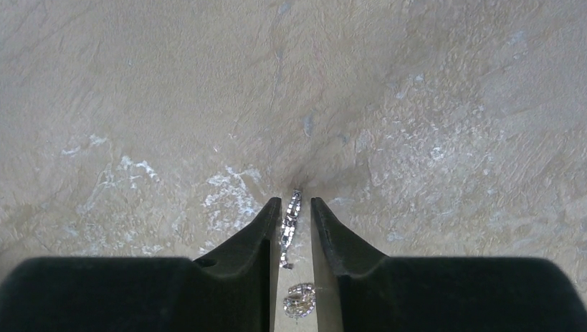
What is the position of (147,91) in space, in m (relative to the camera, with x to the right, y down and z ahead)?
(-0.071, -0.036, 0.152)

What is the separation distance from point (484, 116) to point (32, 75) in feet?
0.717

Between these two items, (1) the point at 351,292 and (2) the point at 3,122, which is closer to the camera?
(1) the point at 351,292

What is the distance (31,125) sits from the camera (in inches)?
6.37

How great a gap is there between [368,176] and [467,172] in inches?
1.91

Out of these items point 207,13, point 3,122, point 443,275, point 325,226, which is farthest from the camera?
point 3,122

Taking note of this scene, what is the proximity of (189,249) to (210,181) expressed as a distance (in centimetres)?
4.4

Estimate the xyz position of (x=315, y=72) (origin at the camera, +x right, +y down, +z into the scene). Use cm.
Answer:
(1.0, -4.3, 14.4)

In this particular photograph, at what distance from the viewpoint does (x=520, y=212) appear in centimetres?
15.5

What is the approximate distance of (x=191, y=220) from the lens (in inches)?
6.73

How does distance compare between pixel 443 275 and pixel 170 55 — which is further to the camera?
pixel 170 55

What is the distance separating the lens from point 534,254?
0.162m

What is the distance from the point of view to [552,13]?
0.129 meters

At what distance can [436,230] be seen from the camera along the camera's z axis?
162 millimetres

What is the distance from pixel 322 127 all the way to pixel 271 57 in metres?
0.040

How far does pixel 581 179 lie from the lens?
0.148 metres

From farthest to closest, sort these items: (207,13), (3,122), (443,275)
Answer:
1. (3,122)
2. (207,13)
3. (443,275)

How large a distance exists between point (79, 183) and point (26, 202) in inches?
1.42

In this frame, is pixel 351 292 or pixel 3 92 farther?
pixel 3 92

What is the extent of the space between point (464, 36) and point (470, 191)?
0.243 feet

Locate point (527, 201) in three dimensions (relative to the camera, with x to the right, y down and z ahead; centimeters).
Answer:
(11.9, 1.8, 15.3)

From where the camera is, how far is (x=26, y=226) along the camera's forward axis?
18.0 centimetres

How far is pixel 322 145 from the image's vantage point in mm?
153
